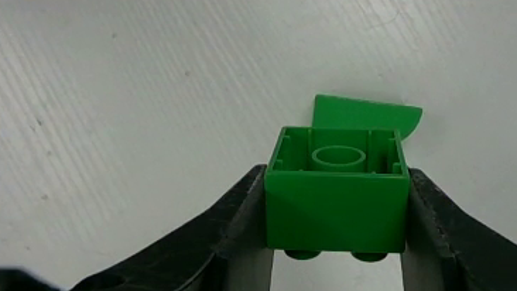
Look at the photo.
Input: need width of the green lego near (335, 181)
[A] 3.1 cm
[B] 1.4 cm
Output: A
